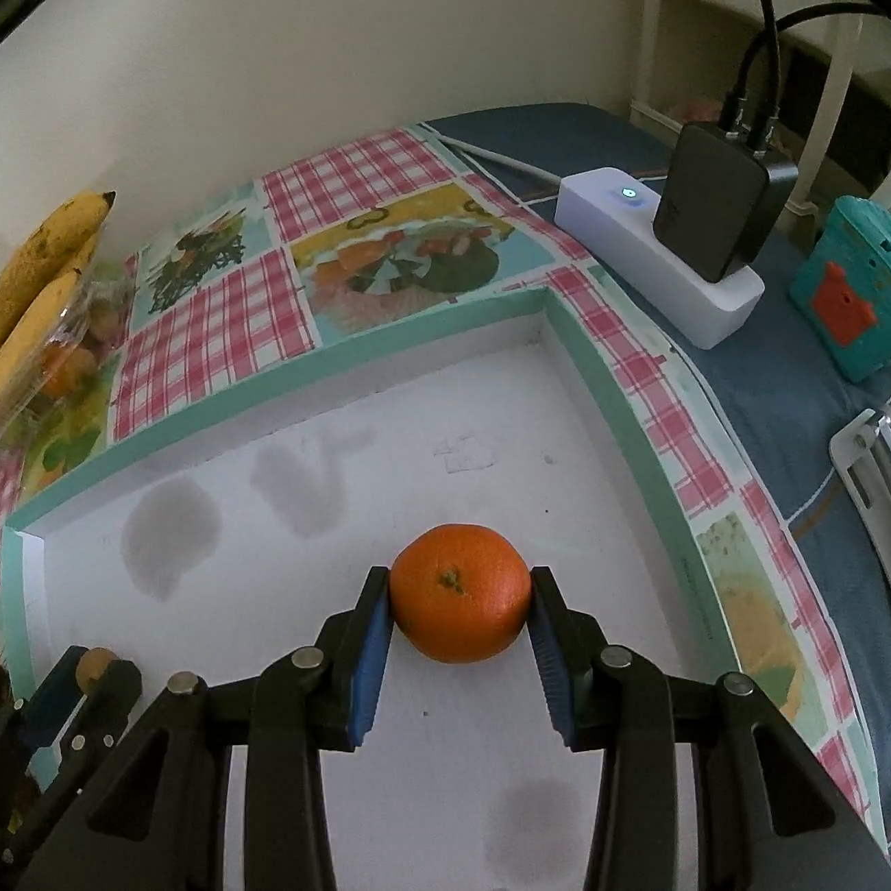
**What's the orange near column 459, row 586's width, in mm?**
37 millimeters

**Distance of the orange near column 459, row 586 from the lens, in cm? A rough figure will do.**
10 centimeters

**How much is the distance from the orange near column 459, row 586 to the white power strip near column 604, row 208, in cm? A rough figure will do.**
19 centimeters

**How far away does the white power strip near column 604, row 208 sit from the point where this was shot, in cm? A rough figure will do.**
17 centimeters

